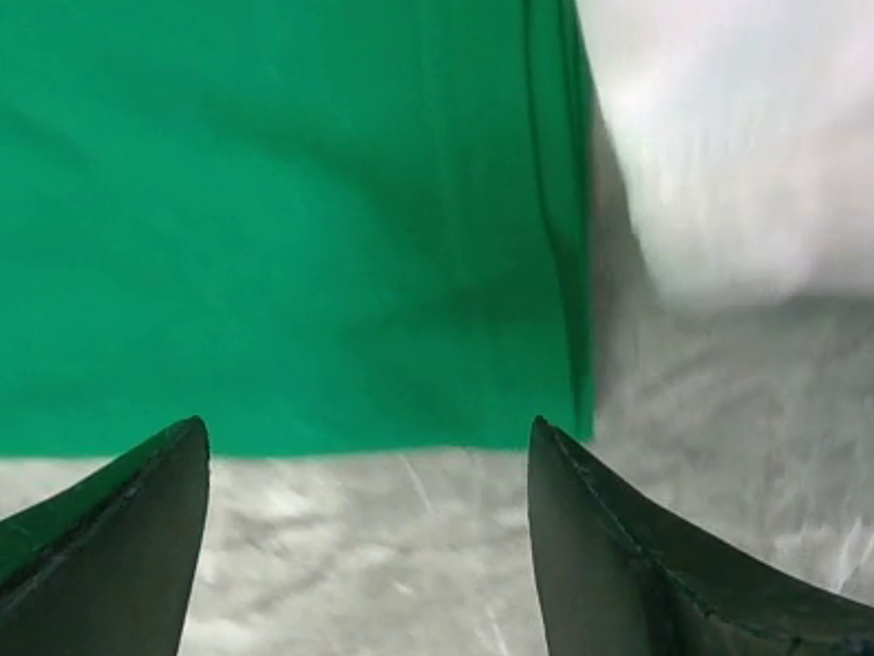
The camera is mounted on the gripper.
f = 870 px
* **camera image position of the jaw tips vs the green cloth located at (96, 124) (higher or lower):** Lower.
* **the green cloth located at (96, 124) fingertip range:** 94 mm.
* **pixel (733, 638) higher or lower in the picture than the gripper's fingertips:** Lower.
